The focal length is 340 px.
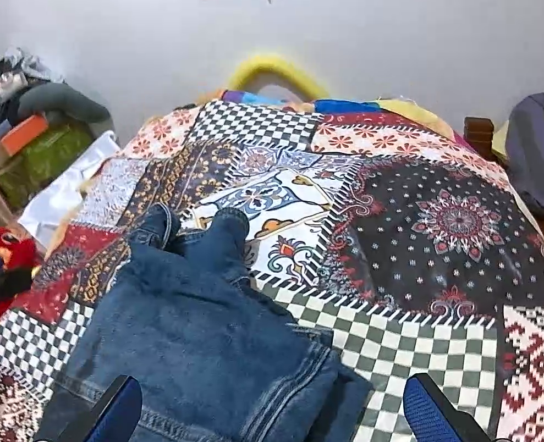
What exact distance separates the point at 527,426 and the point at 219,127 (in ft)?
2.033

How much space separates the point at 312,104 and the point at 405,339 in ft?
1.822

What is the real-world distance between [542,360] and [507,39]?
1328 mm

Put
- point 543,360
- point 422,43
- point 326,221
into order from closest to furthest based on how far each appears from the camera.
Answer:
point 543,360 → point 326,221 → point 422,43

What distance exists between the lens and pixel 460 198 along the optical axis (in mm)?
364

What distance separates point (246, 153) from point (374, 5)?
95.5 centimetres

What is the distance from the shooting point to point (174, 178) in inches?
22.11

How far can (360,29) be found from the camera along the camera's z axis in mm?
1123

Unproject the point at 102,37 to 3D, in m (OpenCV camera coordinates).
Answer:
(-0.783, -0.910, 1.293)

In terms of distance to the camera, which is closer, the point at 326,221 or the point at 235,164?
the point at 326,221

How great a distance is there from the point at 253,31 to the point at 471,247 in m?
1.240

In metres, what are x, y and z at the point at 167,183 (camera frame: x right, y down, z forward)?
(-0.178, -0.069, 0.563)

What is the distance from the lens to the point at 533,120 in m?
0.980

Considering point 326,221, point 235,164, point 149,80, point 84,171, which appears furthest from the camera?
point 149,80

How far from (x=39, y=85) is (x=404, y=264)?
1.756 meters

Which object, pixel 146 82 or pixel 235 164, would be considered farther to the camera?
pixel 146 82

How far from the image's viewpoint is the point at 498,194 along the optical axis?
0.369 m

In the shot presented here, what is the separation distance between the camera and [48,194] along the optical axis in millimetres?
848

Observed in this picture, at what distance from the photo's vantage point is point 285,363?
206 millimetres

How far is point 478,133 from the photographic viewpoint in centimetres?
65.7

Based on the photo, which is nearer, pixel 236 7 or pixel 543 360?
pixel 543 360

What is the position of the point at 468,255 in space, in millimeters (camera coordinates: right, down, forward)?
(198, 27, 299)

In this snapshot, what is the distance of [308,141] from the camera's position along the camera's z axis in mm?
554
